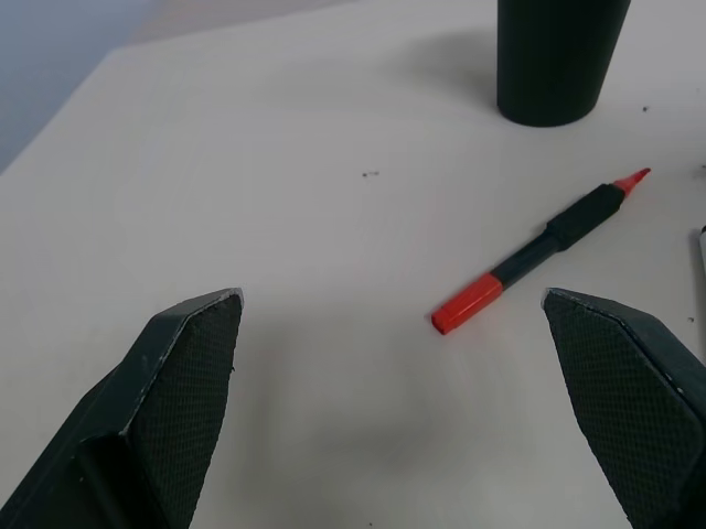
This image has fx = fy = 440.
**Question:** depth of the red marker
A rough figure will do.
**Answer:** Approximately 0.19 m.

